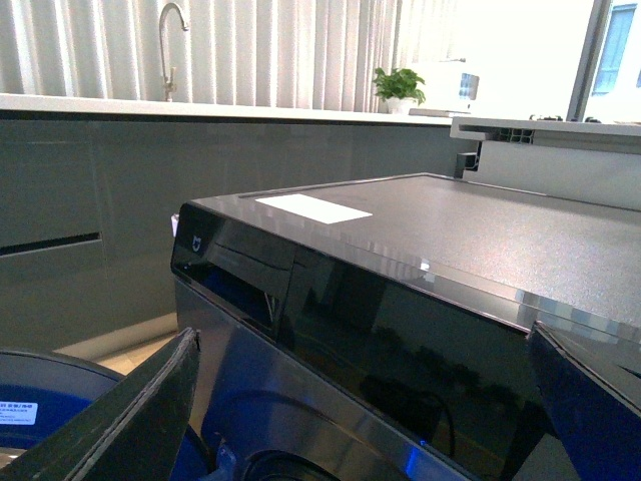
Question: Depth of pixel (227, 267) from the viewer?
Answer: I'd say 16.2 in.

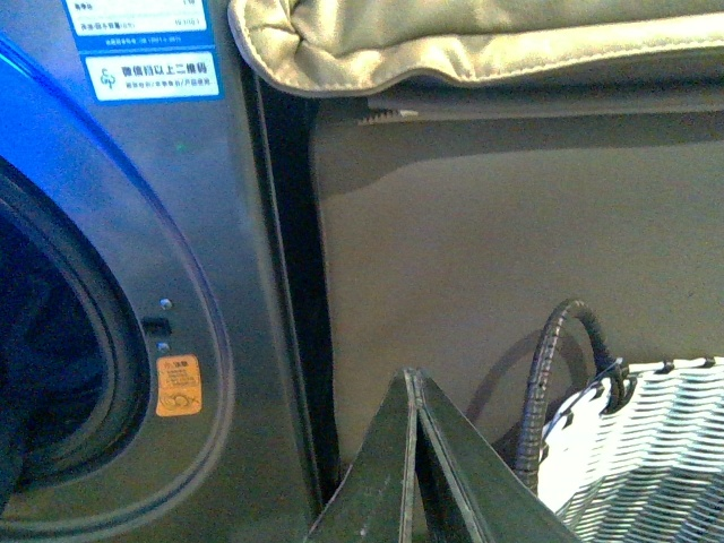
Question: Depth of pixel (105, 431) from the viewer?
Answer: I'd say 14.9 in.

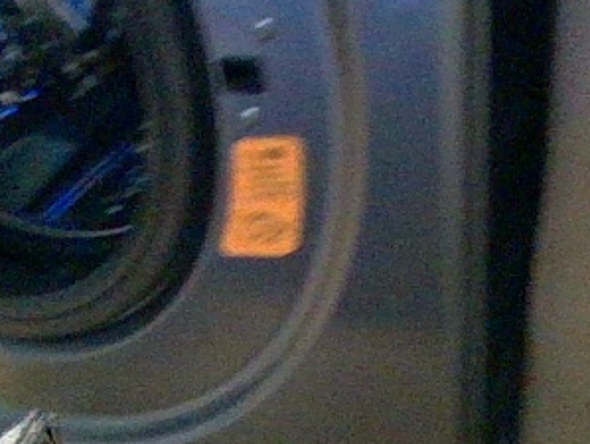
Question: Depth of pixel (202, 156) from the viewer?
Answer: I'd say 13.8 in.

